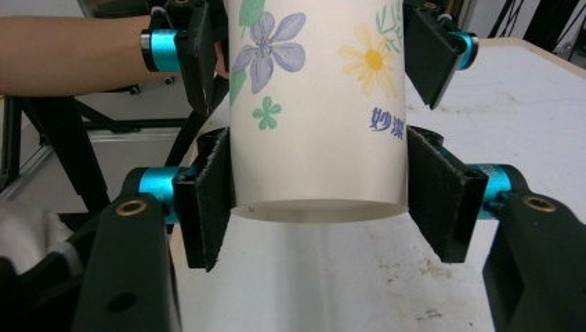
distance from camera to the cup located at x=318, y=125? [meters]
0.070 meters
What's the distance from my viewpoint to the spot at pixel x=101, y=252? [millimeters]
55 millimeters
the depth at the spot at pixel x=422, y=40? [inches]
5.1 inches
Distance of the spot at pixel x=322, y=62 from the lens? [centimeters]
7.0 centimeters
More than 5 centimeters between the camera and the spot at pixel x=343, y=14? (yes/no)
Yes
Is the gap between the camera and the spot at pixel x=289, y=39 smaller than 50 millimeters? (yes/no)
No
